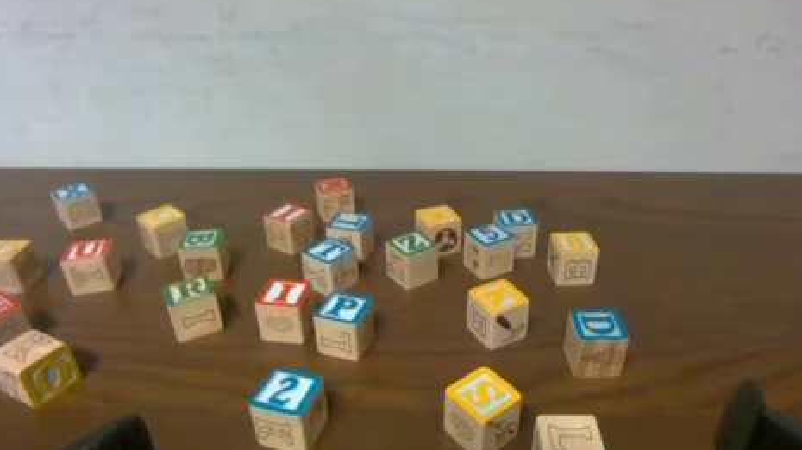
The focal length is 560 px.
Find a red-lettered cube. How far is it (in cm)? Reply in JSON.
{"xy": [92, 259], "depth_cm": 40.3}
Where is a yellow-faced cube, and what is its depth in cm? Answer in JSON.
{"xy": [482, 406], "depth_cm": 27.8}
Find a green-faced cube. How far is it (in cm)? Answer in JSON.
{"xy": [566, 449], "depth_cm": 25.8}
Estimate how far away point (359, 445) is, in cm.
29.7
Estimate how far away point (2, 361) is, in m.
0.310
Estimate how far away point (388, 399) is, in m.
0.325
